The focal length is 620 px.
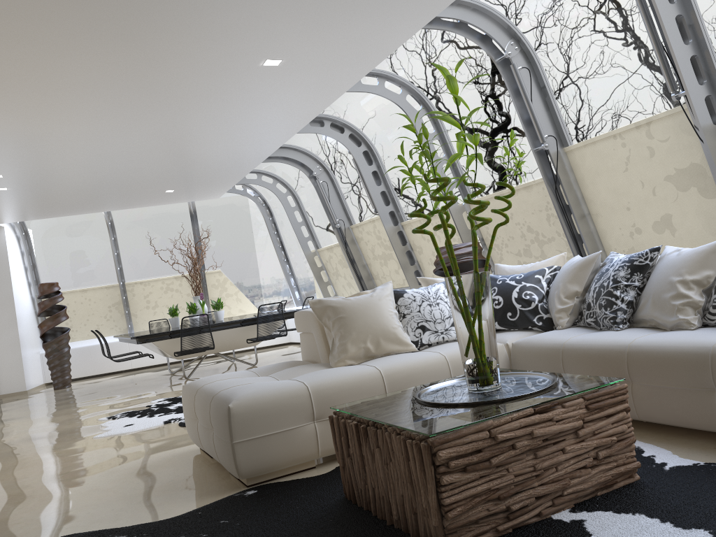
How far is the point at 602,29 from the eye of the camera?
4.93m

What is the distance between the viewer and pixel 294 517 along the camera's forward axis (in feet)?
8.83

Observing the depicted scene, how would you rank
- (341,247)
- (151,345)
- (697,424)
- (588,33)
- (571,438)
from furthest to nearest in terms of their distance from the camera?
(341,247)
(151,345)
(588,33)
(697,424)
(571,438)

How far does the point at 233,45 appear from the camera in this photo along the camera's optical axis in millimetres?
4677

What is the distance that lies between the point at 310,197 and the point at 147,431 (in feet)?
20.1

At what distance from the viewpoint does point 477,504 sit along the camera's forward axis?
2.16m

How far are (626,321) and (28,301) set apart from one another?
10929mm

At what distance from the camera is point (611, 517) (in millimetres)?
2210

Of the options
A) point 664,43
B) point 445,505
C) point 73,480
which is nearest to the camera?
point 445,505

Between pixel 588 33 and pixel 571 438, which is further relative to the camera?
pixel 588 33

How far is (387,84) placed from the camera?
7.05 m

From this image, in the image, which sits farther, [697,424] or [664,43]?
[664,43]

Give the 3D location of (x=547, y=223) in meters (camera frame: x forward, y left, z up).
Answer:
(6.20, -1.90, 0.45)

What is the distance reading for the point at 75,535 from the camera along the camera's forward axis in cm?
289

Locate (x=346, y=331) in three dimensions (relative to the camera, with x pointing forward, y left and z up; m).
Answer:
(4.01, 0.07, -0.41)

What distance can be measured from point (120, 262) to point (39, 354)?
2.23 meters

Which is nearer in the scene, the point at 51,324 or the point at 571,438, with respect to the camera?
the point at 571,438

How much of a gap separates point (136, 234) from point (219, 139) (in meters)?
5.61

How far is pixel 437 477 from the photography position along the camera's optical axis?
2.14 meters

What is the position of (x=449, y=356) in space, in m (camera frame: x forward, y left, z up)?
(3.83, -0.57, -0.54)

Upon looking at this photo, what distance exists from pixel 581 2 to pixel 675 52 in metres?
1.02

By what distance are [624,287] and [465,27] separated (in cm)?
293

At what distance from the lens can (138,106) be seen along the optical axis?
571cm
